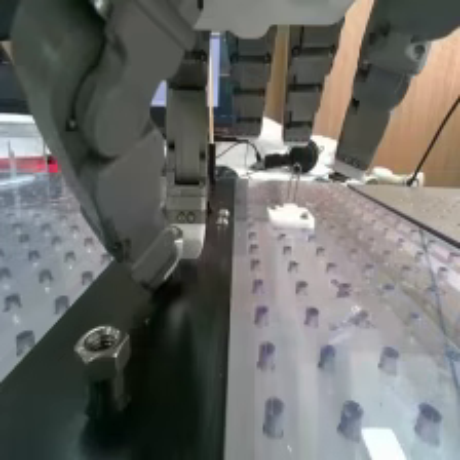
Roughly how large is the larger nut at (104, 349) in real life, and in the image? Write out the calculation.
Real size ≈ 1.3 cm
Opposite edges: (94, 328), (117, 374)
Size in pixels = √((117 − 94)² + (374 − 328)²) = 51 px
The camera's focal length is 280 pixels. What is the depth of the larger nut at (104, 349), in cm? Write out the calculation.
Depth = focal length × real size ÷ size in pixels = 280 × 1.3 ÷ 51 = 7.1 cm
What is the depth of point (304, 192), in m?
0.39
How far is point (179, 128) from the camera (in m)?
0.14
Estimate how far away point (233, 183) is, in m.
0.37
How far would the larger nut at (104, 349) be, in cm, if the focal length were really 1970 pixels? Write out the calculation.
Depth = focal length × real size ÷ size in pixels = 1970 × 1.3 ÷ 51 = 50.2 cm
